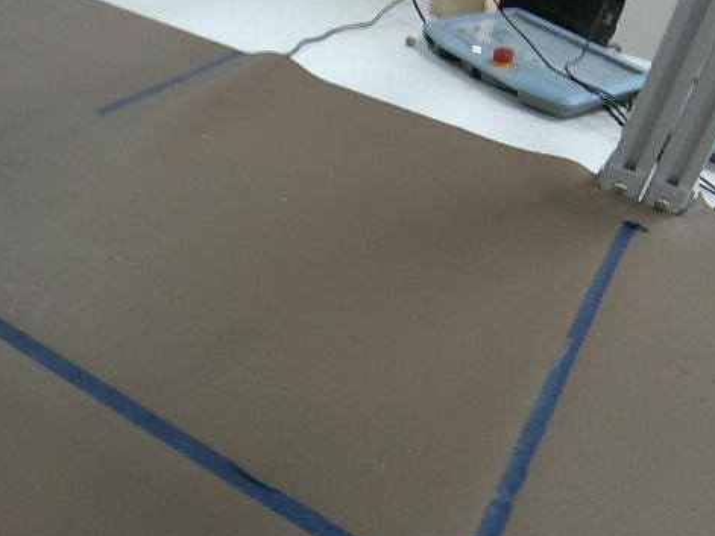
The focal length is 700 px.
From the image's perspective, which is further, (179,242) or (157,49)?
(157,49)

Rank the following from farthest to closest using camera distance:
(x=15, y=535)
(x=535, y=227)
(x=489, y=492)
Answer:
1. (x=535, y=227)
2. (x=489, y=492)
3. (x=15, y=535)

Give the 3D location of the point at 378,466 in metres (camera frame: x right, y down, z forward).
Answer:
(0.010, 0.092, 0.326)

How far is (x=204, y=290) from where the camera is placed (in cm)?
40.5

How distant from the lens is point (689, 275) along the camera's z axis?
0.49 metres

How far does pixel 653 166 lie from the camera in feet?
1.74

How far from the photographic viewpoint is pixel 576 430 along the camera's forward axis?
362 mm

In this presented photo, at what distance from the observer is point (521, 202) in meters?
0.53

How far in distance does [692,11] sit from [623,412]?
270 millimetres

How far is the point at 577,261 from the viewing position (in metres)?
0.48

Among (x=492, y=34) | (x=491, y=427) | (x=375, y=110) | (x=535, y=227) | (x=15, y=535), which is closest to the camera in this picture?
(x=15, y=535)

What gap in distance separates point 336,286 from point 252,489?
0.15 m

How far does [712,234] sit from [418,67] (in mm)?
557

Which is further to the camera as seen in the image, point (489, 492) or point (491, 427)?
point (491, 427)

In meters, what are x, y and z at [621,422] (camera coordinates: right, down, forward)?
(0.137, 0.081, 0.370)

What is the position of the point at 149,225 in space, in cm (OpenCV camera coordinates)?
(-13.3, -2.7, 44.6)

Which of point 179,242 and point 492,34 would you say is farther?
point 492,34

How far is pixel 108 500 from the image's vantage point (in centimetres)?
29.3

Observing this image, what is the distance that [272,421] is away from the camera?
0.34 metres

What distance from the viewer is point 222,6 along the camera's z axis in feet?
3.54

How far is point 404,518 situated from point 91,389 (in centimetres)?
16.0

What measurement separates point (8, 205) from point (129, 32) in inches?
12.41

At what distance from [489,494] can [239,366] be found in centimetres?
13.8
